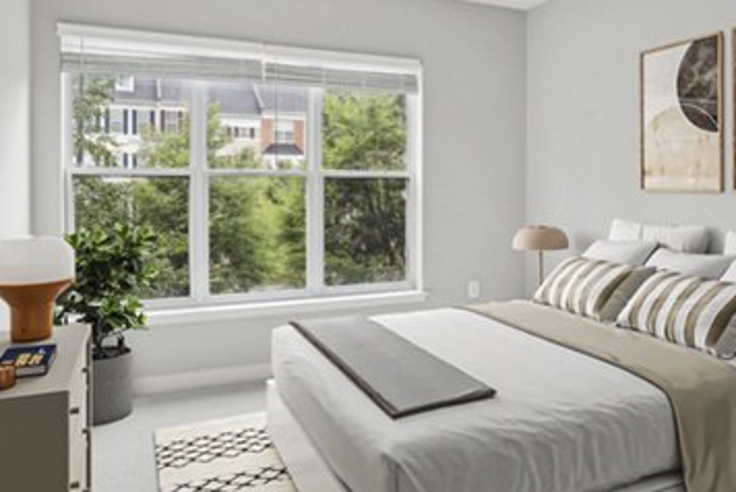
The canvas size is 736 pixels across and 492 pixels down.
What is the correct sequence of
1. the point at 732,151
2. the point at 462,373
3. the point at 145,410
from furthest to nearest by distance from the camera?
the point at 145,410 → the point at 732,151 → the point at 462,373

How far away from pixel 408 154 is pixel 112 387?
251 centimetres

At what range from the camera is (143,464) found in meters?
3.33

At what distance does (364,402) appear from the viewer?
2330 mm

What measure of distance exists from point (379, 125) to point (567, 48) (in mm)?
1495

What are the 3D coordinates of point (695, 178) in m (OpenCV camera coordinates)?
(1.88, -0.38, 3.56)

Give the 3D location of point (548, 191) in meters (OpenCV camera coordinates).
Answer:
(1.39, -0.42, 4.90)

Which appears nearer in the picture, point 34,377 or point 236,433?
point 34,377

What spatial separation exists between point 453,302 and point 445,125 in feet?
4.50

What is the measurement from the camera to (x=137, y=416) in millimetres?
3958

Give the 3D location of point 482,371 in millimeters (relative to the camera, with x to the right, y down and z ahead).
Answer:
(458, 491, 2584)

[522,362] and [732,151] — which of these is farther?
[732,151]

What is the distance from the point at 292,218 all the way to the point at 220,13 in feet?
4.66

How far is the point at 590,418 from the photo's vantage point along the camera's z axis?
2.13m

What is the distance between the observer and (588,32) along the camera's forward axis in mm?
4380

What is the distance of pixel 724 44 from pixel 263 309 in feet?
10.6

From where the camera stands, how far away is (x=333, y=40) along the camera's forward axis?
14.9ft

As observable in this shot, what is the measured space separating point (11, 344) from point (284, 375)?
1.11 meters

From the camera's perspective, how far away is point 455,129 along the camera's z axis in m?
4.97

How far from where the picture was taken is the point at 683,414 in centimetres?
221

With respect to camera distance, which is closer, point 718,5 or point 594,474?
point 594,474

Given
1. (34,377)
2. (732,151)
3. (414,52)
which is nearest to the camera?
(34,377)

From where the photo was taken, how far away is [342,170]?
4.79m
